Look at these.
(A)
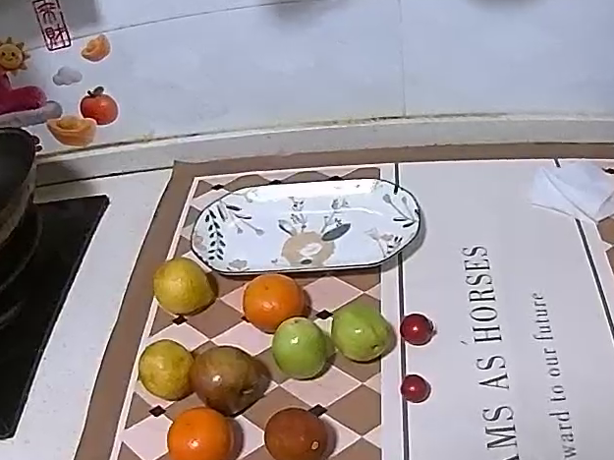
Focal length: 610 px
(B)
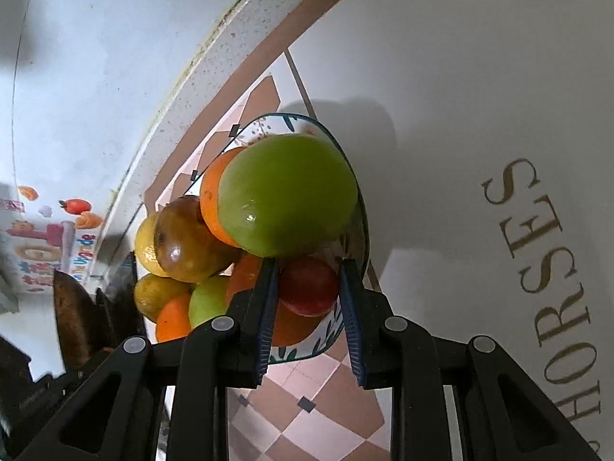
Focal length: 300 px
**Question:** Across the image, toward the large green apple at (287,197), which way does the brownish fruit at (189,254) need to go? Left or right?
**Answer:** right

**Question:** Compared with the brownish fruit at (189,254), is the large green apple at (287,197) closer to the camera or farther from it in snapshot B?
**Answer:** closer

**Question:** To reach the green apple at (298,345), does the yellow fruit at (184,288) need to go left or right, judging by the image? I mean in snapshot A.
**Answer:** right

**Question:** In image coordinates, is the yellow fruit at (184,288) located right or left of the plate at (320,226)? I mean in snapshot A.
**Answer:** left

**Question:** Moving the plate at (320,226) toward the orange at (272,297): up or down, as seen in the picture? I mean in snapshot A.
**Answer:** down

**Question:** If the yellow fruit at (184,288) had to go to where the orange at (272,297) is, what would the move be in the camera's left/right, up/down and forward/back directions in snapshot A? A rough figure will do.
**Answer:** 0.10 metres to the right, 0.01 metres down, 0.02 metres back

